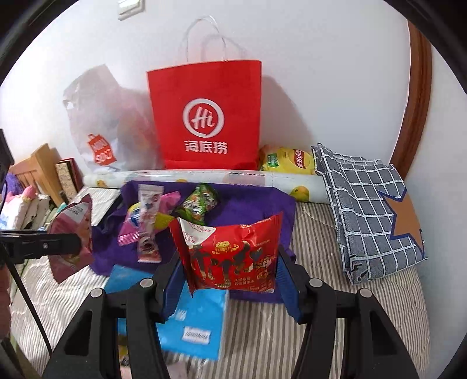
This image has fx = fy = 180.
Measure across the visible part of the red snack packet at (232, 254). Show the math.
True span ≈ 5.4 cm
Endpoints: (180, 257), (277, 252)
Apparent span = √((277 − 180)² + (257 − 252)²) = 97 px
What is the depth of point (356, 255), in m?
0.217
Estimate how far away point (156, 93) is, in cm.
29.1
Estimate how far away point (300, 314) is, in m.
0.060
